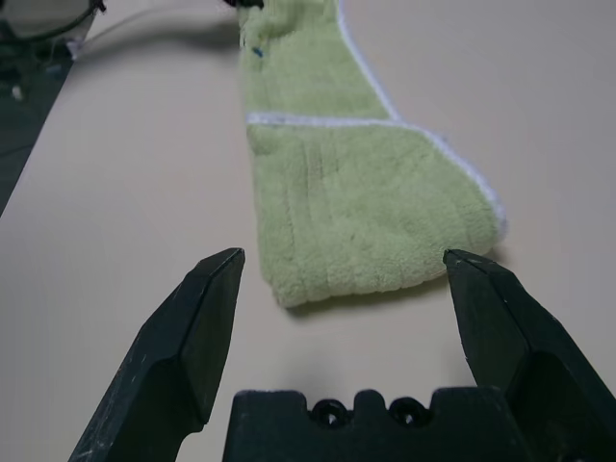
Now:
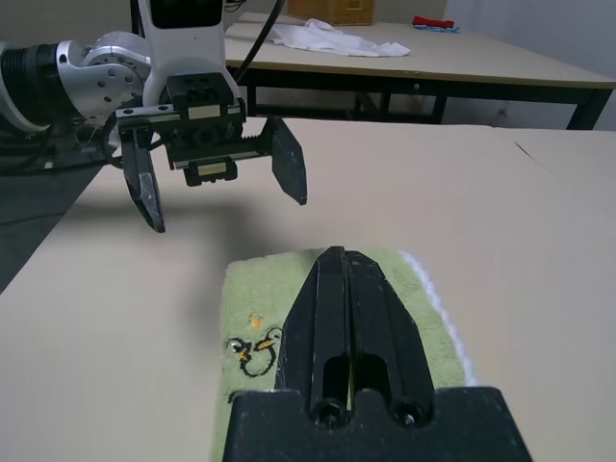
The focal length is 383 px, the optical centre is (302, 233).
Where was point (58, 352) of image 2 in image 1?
[117, 120]
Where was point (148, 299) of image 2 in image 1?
[173, 87]
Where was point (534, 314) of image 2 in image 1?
[486, 65]
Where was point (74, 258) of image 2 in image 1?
[104, 70]
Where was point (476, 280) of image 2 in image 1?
[440, 49]
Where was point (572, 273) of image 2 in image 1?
[525, 37]
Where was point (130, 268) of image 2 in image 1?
[152, 71]
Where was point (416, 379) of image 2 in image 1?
on the gripper
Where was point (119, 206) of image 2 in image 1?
[127, 35]
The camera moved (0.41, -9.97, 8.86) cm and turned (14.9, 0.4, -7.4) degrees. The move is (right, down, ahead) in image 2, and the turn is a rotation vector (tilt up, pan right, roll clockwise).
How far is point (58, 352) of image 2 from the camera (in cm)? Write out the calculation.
Same point in image 1: (117, 120)
Lens distortion: small
Without the rotation = (117, 120) rotated by (-14.9, -0.4, 7.4) degrees = (132, 201)
Parallax in y = 201 - 352 = -151 px
Pixels from centre = 201 - 233 = -32 px
Depth = (focal length * move down - pixels from centre * move ahead) / parallax = (383 * (-9.97) - (-32) * 8.86) / (-151) = (-3818.51 - (-283.52)) / (-151) = -3534.99 / (-151) = 23.4 cm
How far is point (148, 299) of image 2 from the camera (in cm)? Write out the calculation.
Same point in image 1: (173, 87)
Lens distortion: small
Without the rotation = (173, 87) rotated by (-14.9, -0.4, 7.4) degrees = (191, 178)
Parallax in y = 178 - 299 = -121 px
Pixels from centre = 178 - 233 = -55 px
Depth = (focal length * move down - pixels from centre * move ahead) / parallax = (383 * (-9.97) - (-55) * 8.86) / (-121) = (-3818.51 - (-487.3)) / (-121) = -3331.21 / (-121) = 27.5 cm
